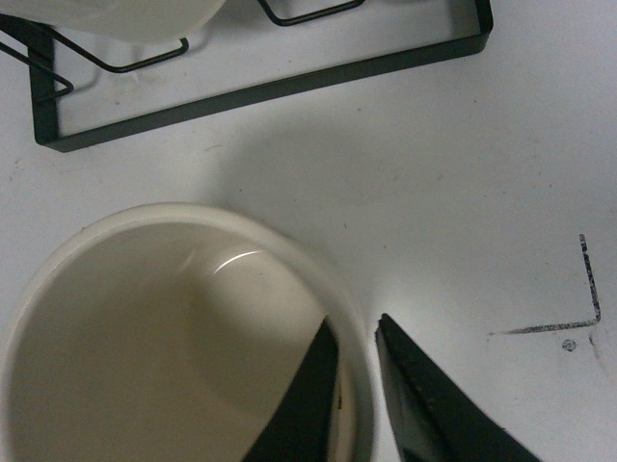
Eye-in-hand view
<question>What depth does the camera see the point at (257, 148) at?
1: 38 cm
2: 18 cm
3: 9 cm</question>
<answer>2</answer>
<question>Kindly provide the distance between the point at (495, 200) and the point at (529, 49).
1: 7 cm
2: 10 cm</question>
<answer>1</answer>
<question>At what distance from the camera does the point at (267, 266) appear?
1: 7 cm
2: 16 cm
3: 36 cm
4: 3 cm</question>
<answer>2</answer>
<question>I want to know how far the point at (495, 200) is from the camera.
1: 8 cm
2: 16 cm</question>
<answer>2</answer>
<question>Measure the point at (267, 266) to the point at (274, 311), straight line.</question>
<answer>2 cm</answer>
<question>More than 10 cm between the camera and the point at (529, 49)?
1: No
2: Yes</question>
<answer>2</answer>
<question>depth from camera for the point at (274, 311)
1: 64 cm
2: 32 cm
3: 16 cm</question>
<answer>3</answer>
